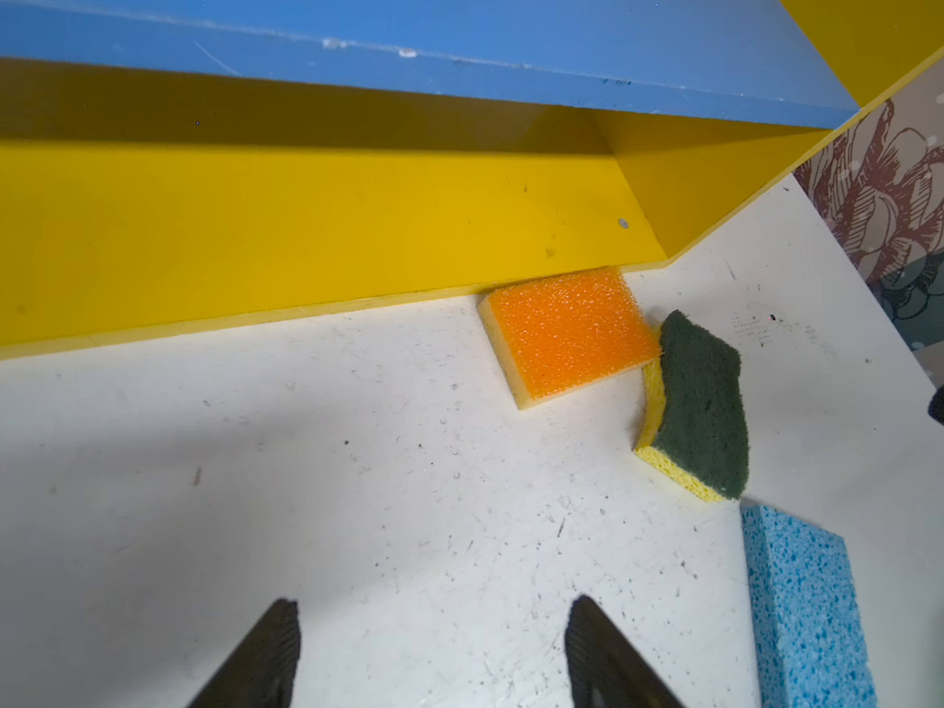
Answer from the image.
(1) how much left or right till im lined up with the orange sponge at [571, 332]
A. right: 9.0 cm
B. left: 9.0 cm
Solution: A
(2) Tell me the sideways offset of the loose wavy sponge at [701, 407] relative to the end effector.
A. left: 17.9 cm
B. right: 17.9 cm
Solution: B
